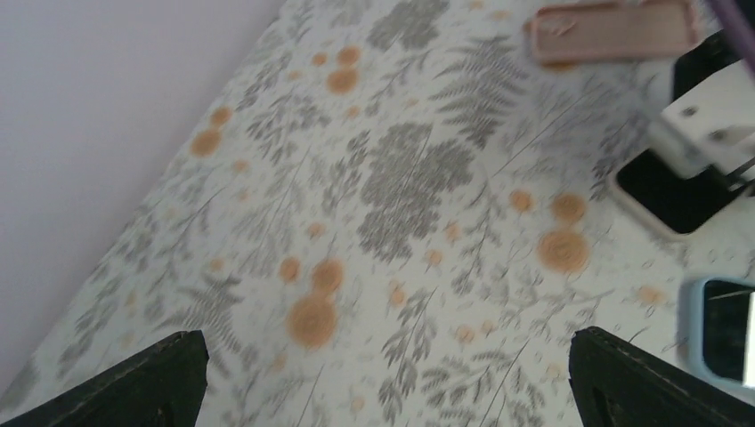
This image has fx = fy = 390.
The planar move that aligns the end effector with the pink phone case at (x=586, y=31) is 0.215 m to the right and 0.075 m up.
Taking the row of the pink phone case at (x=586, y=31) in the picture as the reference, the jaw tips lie below it.
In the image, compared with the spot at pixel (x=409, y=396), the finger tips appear higher.
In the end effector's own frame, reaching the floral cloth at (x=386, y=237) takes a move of 0.002 m to the right, 0.100 m down and 0.241 m forward.
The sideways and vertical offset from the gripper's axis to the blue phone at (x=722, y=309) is 0.235 m to the right and 0.101 m down.
